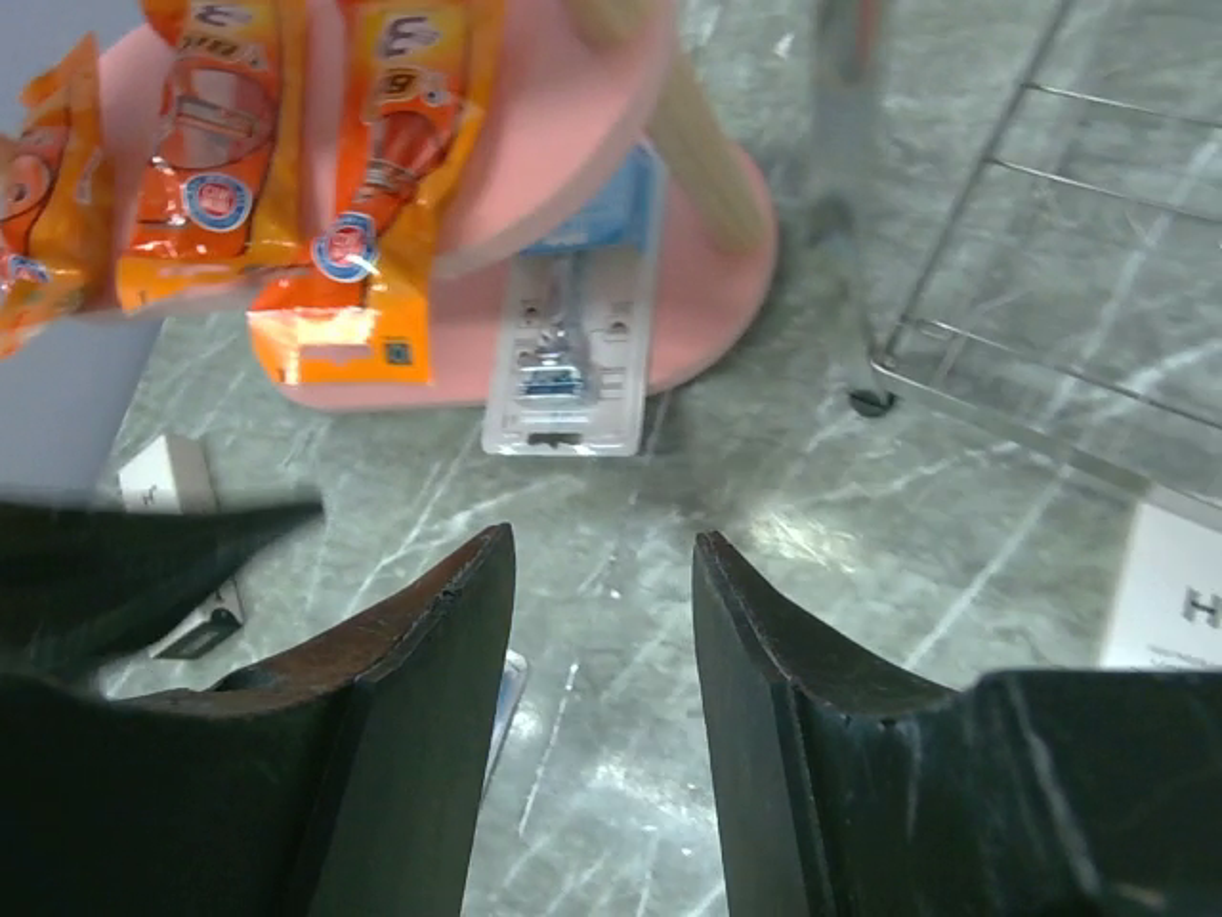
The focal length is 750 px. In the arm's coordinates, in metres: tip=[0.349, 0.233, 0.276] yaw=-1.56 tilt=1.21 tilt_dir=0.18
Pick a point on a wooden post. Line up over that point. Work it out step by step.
Wooden post: at (690, 138)
Where the gripper would land: (840, 631)
Gap right in the image: about -0.024 m
Gap up in the image: about 0.204 m
Image right, in the arm's axes = (cos(yaw), sin(yaw)) = (cos(-1.56), sin(-1.56)) = (0.011, -1.000)
Image up, in the arm's axes = (-sin(yaw), cos(yaw)) = (1.000, 0.011)
Move = gap right * image right + gap up * image up = -0.024 * (0.011, -1.000) + 0.204 * (1.000, 0.011) = (0.204, 0.026) m
Target = tip + move = (0.349, 0.233) + (0.204, 0.026) = (0.553, 0.259) m
Distance to move = sqrt(0.204^2 + 0.026^2) = 0.206 m
Already lined up (within 0.02 m)? 0.206 >= 0.02, so no
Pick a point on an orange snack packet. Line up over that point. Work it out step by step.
Orange snack packet: at (58, 176)
Where the gripper would land: (840, 631)
Gap right in the image: about -0.309 m
Gap up in the image: about 0.206 m
Image right, in the arm's axes = (cos(yaw), sin(yaw)) = (cos(-1.56), sin(-1.56)) = (0.011, -1.000)
Image up, in the arm's axes = (-sin(yaw), cos(yaw)) = (1.000, 0.011)
Move = gap right * image right + gap up * image up = -0.309 * (0.011, -1.000) + 0.206 * (1.000, 0.011) = (0.203, 0.311) m
Target = tip + move = (0.349, 0.233) + (0.203, 0.311) = (0.552, 0.544) m
Distance to move = sqrt(0.203^2 + 0.311^2) = 0.371 m
Already lined up (within 0.02 m)? 0.371 >= 0.02, so no
